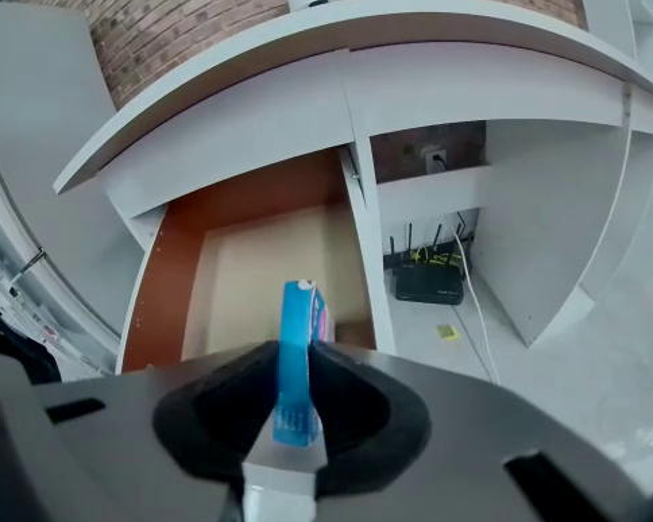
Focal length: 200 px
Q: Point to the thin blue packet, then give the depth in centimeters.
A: (298, 348), 10.8 centimeters
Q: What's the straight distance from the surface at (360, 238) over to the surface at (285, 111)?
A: 12.4 centimeters
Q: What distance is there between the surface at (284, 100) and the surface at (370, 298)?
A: 16.9 centimeters
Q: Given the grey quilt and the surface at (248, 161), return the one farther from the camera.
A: no grey quilt visible
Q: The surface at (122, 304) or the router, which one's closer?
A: the surface at (122, 304)
